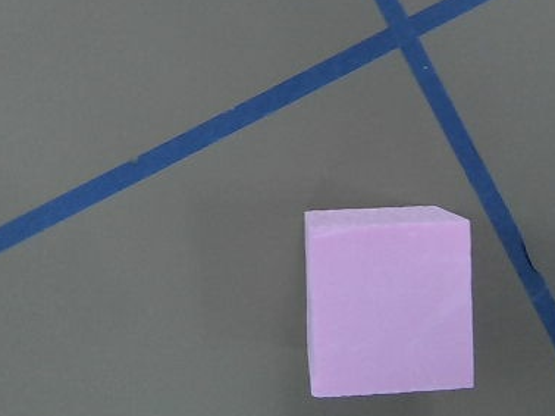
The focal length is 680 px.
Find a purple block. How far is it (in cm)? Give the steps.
Position in the image: (388, 269)
Edges: (308, 304), (471, 297)
Size in the image = √((471 - 308)² + (304 - 297)²) = 163 px
Physical size ≈ 5.6 cm
Depth = focal length · physical size / size in the image = 680 · 5.6 / 163 = 23.4 cm
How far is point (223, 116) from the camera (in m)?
0.301
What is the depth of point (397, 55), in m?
0.309
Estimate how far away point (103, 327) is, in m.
0.299
